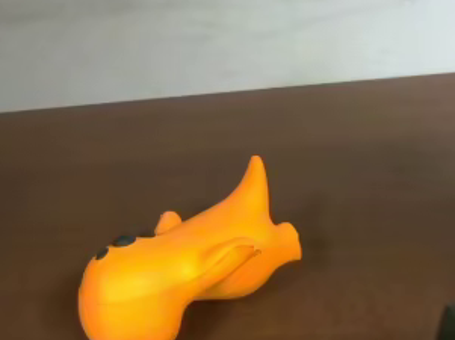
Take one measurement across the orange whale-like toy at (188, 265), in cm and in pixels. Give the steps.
True size ≈ 12.8 cm
Edges: (85, 328), (270, 217)
Apparent size = √((270 − 85)² + (328 − 217)²) = 216 px
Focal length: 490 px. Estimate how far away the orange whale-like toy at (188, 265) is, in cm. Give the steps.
Distance from the camera = focal length × true size / apparent size = 490 × 12.8 / 216 = 29.0 cm
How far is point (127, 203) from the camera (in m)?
0.441
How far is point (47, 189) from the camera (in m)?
0.480
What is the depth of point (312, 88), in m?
0.607
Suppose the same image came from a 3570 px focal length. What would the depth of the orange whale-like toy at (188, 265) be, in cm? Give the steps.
Distance from the camera = focal length × true size / apparent size = 3570 × 12.8 / 216 = 211.6 cm
